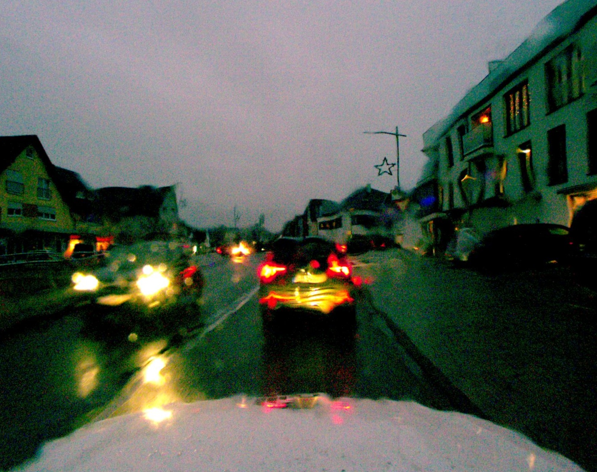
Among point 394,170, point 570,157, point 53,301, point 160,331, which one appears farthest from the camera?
point 394,170

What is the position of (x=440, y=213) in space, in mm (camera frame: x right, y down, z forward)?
(11039, -1661, 32549)

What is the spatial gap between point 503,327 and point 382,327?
6.23 ft

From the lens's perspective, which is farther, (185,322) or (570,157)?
(570,157)

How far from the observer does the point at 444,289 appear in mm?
11216

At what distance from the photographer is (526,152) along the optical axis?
21456 mm

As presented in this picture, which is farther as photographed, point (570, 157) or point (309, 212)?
point (570, 157)

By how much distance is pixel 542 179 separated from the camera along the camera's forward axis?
1963 centimetres

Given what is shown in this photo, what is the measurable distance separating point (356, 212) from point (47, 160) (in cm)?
4871

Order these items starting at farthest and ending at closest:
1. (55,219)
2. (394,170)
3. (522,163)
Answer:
(55,219), (394,170), (522,163)

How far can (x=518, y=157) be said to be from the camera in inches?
853

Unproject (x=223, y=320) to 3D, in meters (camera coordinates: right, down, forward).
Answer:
(-1.48, 1.65, 7.99)

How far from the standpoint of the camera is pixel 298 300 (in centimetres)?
722

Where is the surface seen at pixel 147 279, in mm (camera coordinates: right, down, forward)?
(-3076, 883, 8208)

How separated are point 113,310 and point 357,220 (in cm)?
6713

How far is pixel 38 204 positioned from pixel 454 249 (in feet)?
128

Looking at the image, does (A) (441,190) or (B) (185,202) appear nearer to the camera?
(A) (441,190)

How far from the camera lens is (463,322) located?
23.5 feet

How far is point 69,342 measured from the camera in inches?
255

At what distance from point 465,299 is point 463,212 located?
17.1 m

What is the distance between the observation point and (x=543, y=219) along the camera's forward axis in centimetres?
1969

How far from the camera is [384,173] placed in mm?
26863

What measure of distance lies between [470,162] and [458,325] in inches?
878
